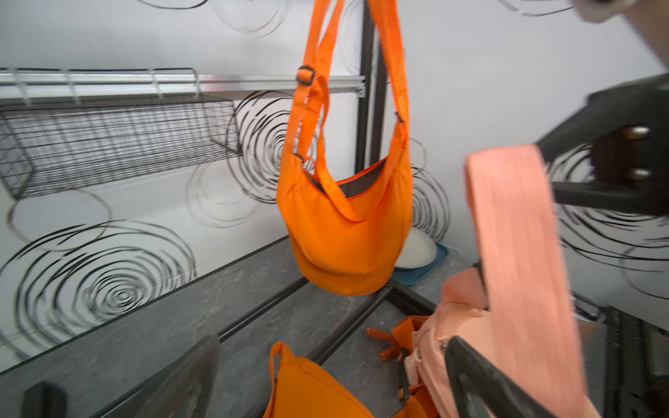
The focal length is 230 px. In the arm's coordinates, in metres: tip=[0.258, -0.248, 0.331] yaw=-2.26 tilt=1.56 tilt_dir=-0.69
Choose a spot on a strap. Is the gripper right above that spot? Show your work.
Strap: at (509, 195)
Going straight down, the gripper lands: below the image
Offset right in the image ≈ 0.107 m
Offset up in the image ≈ 0.066 m
Image right, in the arm's axes = (cos(yaw), sin(yaw)) = (cos(-2.26), sin(-2.26)) = (-0.636, -0.772)
Image up, in the arm's axes = (-sin(yaw), cos(yaw)) = (0.772, -0.636)
Move = offset right * image right + offset up * image up = 0.107 * (-0.636, -0.772) + 0.066 * (0.772, -0.636) = (-0.017, -0.125) m
New position = tip + move = (0.258, -0.248) + (-0.017, -0.125) = (0.241, -0.373) m
Distance to move = sqrt((-0.017)^2 + (-0.125)^2) = 0.126 m
Lined up (within 0.02 m)? 0.126 >= 0.02, so no
